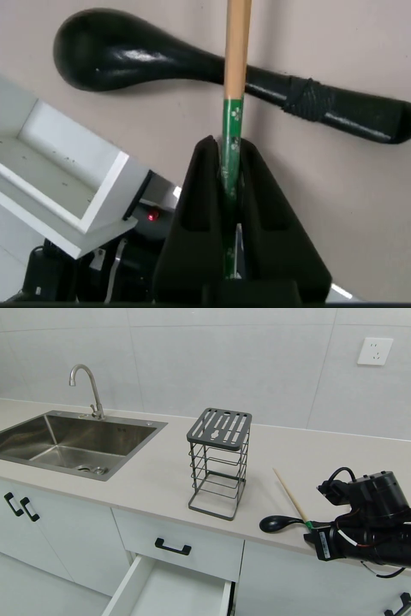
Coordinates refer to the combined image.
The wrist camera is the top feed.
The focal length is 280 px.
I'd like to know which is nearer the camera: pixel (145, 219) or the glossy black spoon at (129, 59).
the glossy black spoon at (129, 59)
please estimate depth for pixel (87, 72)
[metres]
around 0.12 m
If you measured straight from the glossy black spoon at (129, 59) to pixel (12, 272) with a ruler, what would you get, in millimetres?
around 1331 mm
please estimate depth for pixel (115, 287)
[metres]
around 0.73 m
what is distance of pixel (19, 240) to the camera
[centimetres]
around 107 cm
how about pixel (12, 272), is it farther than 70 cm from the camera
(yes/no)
yes
